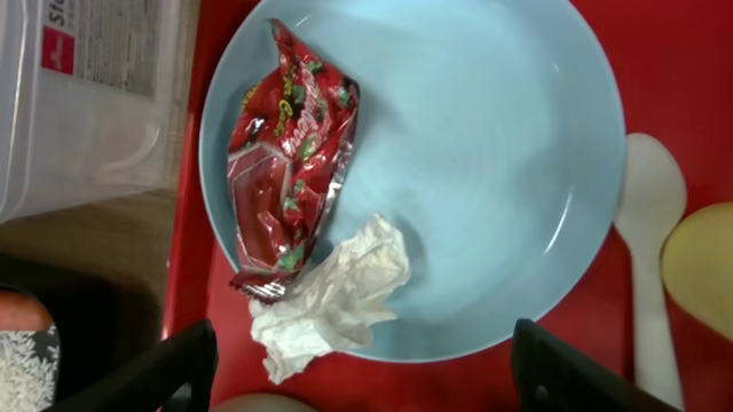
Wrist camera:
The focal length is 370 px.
(1) Depth to the surface at (x=46, y=177), please. Round it. Use a full sentence.
Solution: The distance between the camera and the surface at (x=46, y=177) comes out to 12 cm.
(2) Estimate, in the real 3D scene, the distance from the surface at (x=709, y=65) to the surface at (x=282, y=131). Round it. Use a full sentence.
Solution: The straight-line distance between the surface at (x=709, y=65) and the surface at (x=282, y=131) is 20 cm.
(3) how far is the surface at (x=589, y=232) from the surface at (x=46, y=177) in real life
Round it. Use a full sentence.
Solution: From the surface at (x=46, y=177) to the surface at (x=589, y=232) it is 21 cm.
